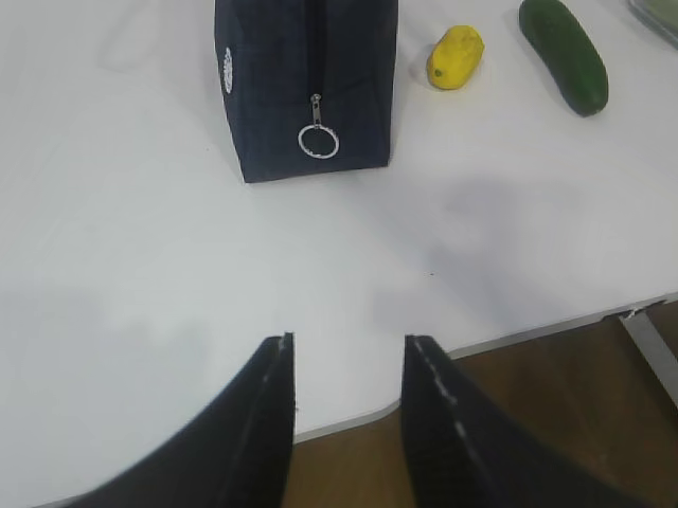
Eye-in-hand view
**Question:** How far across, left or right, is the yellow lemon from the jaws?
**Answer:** right 3.9 in

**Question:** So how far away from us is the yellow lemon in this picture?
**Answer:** 18.4 in

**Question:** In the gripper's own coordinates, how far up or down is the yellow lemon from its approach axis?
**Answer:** up 2.1 in

